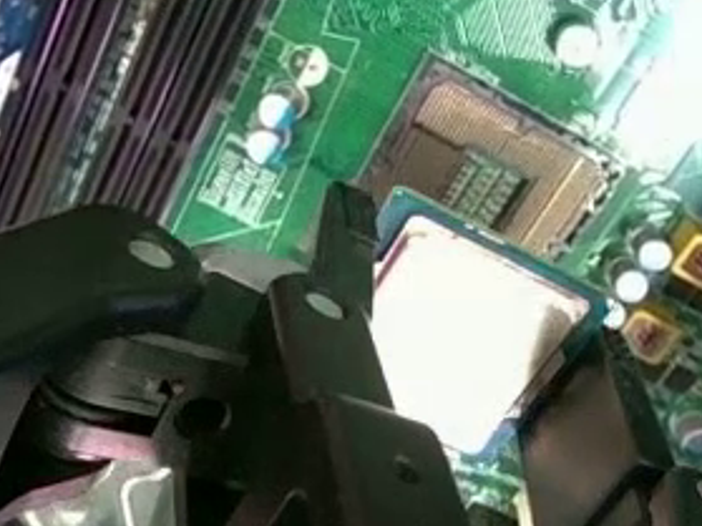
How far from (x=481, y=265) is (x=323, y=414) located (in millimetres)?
58

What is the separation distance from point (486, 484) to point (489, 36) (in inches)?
3.88

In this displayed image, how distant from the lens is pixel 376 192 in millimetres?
191

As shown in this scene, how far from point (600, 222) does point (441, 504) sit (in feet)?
0.388

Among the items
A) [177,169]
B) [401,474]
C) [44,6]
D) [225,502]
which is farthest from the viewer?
[177,169]

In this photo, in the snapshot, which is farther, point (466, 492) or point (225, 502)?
point (466, 492)

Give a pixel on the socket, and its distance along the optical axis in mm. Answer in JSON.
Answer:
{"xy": [491, 149], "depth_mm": 186}

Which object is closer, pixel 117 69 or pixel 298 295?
pixel 298 295

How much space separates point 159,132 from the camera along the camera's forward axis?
7.30 inches

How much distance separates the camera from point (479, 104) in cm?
18.2

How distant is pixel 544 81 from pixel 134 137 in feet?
0.245

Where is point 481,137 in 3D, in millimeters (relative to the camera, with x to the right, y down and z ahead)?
(24, -23, 185)

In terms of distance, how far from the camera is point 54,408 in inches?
4.06

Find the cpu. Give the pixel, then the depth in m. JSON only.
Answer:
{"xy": [471, 318], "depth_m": 0.144}

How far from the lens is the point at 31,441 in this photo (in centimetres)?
10.4

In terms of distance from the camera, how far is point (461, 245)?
0.461ft

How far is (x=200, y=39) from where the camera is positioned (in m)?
0.179

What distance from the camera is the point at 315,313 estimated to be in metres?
0.111

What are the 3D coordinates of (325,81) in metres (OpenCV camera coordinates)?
(-0.004, -0.032, 0.184)
